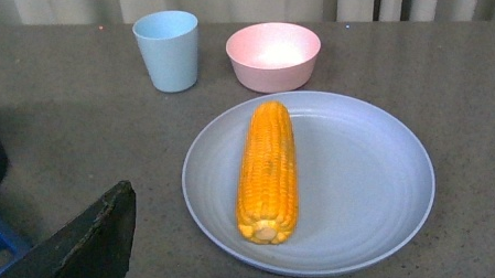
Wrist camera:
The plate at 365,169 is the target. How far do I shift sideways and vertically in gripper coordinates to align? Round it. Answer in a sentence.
It's 7 centimeters right and 21 centimeters down in the gripper's frame.
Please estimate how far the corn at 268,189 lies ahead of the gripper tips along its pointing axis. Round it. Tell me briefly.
Still 19 centimeters.
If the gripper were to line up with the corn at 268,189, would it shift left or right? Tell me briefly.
Left, judging by the image.
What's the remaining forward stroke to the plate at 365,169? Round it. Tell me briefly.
Roughly 25 centimeters.
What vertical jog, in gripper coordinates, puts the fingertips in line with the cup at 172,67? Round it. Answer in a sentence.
For the arm to point straight at the cup at 172,67, its up/down shift in the gripper frame is 16 centimeters down.
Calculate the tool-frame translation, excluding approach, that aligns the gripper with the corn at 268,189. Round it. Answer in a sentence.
To center the corn at 268,189 on the tool axis, the gripper moves 2 centimeters left and 17 centimeters down.
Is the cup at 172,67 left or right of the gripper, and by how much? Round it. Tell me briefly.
Close to 14 centimeters left.
